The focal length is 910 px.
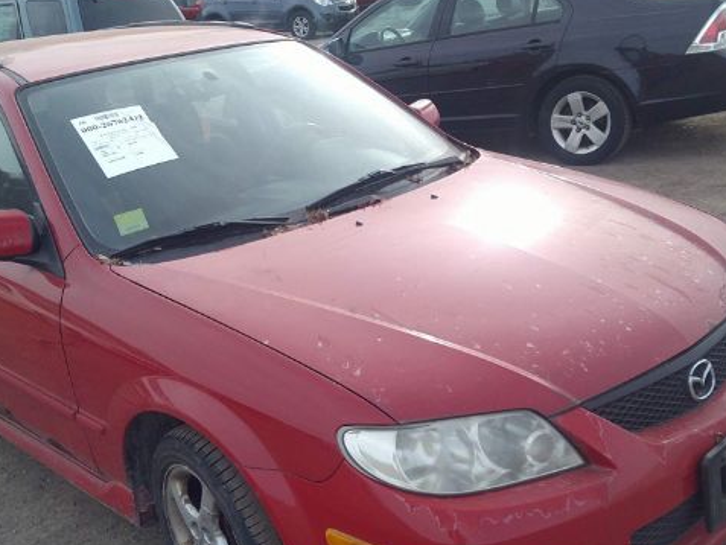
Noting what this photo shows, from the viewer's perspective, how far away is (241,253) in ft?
9.07

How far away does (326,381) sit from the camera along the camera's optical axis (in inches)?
86.4

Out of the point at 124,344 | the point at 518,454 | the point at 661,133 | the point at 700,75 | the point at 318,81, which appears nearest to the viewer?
the point at 518,454

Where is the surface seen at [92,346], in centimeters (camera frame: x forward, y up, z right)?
(276, -23, -83)

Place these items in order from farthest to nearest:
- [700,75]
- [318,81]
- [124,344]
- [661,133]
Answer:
[661,133] → [700,75] → [318,81] → [124,344]

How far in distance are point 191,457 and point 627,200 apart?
1.81 m

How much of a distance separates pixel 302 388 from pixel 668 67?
5782mm

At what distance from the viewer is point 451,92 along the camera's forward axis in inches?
312

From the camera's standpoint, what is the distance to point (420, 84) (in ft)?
26.6

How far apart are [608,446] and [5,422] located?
242 centimetres

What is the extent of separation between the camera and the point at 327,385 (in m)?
2.19

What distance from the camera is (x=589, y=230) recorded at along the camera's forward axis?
290 centimetres

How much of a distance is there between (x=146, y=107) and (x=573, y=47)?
192 inches

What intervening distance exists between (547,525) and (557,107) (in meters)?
5.93

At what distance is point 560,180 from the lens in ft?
11.5

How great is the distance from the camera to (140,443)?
2.79m

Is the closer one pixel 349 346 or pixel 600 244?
pixel 349 346

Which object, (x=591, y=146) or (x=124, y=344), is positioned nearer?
(x=124, y=344)

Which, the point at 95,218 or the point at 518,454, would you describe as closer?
the point at 518,454

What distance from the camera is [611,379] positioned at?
225 cm

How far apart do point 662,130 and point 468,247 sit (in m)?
6.46

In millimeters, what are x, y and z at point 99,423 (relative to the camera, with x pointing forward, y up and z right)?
(2852, -481, -835)

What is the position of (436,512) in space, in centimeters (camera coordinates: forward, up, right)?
(204, -54, 17)
